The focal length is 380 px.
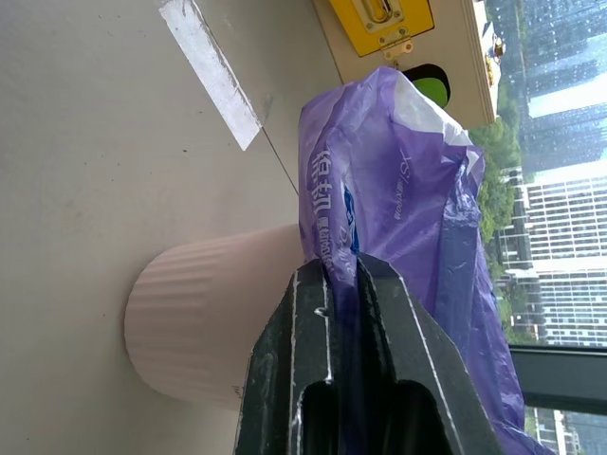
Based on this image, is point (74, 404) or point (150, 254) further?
point (150, 254)

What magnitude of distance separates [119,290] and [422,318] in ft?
0.455

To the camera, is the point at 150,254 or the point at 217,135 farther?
the point at 217,135

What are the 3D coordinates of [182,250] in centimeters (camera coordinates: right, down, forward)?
(-5.5, 1.1, 17.6)

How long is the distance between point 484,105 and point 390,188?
0.996 feet

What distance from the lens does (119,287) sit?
0.163 meters

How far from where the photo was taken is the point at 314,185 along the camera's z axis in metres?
0.091

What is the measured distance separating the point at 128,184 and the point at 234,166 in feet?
0.266

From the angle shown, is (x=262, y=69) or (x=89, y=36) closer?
(x=89, y=36)

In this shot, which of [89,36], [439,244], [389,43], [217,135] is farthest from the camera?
[389,43]

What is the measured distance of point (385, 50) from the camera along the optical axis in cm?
37.1

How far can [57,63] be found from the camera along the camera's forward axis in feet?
0.505

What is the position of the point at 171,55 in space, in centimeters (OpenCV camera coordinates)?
(-7.2, -9.8, 21.0)

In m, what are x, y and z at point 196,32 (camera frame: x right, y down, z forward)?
(-0.063, -0.121, 0.230)

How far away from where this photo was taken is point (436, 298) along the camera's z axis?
0.379ft

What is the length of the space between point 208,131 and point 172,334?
5.06 inches

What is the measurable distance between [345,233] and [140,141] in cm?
13.9

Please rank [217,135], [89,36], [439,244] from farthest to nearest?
1. [217,135]
2. [89,36]
3. [439,244]

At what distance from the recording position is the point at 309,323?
6.6 centimetres

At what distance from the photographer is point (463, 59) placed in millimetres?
354

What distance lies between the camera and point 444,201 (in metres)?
0.135

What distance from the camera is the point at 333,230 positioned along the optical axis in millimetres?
84

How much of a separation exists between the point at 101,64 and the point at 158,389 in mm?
151
